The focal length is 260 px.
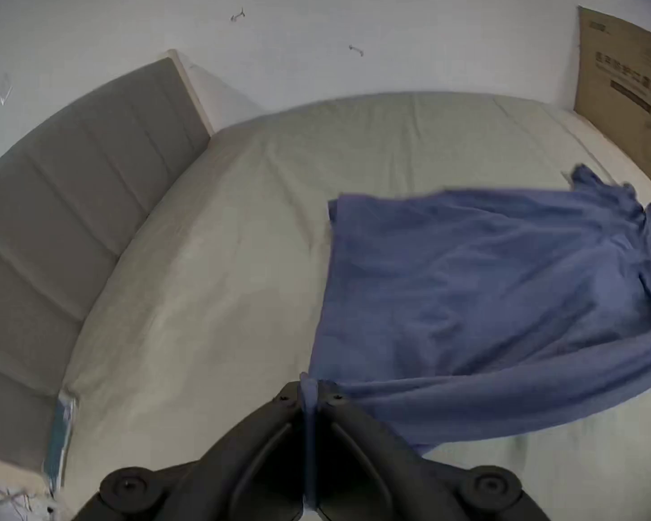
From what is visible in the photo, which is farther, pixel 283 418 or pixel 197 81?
pixel 197 81

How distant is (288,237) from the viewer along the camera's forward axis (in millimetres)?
342

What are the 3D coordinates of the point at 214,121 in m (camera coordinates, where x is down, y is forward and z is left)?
(-0.551, 0.846, 0.421)

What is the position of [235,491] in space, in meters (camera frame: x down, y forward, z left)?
(0.054, 0.041, 0.020)

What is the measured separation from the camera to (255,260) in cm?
32.6

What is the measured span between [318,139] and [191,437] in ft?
1.946

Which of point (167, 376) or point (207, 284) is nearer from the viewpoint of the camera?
point (167, 376)

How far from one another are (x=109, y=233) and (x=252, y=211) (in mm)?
335

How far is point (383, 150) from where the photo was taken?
1.495 ft

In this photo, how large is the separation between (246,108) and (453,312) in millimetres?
955

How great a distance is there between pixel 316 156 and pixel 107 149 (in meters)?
0.473

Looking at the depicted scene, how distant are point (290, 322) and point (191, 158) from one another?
0.710m

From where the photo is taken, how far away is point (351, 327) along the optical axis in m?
0.225

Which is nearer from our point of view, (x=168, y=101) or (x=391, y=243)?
(x=391, y=243)

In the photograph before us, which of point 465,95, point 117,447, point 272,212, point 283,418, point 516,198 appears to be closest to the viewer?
point 283,418

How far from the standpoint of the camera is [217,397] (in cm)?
21.4

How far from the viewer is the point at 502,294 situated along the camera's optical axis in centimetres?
20.7

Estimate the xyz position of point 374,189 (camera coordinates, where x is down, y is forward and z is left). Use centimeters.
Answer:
(-10.7, 37.6, -7.5)

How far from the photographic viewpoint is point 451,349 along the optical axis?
0.597 ft

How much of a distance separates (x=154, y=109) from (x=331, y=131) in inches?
19.88

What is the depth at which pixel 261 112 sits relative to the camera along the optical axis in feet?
2.737

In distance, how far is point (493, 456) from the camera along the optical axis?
0.444 feet

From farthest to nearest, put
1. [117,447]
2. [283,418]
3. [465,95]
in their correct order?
[465,95] → [117,447] → [283,418]
